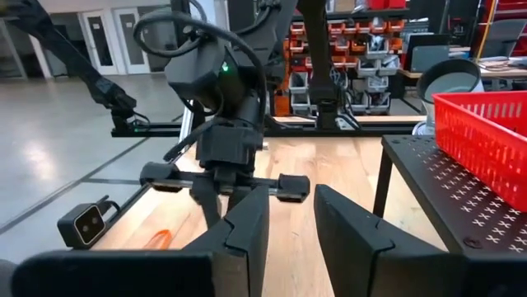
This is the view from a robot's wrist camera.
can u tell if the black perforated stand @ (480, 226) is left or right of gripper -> From what I can see, right.
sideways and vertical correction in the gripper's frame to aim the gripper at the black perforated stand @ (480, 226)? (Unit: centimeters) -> The gripper should go 13.8 cm to the right and 5.7 cm down.
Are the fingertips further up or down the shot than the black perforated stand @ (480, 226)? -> In the shot, the fingertips appear further up.
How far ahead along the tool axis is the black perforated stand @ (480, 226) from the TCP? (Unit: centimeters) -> 5.6 cm along the approach axis.
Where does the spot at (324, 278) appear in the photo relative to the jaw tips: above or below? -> In the photo, the spot at (324, 278) is below the jaw tips.
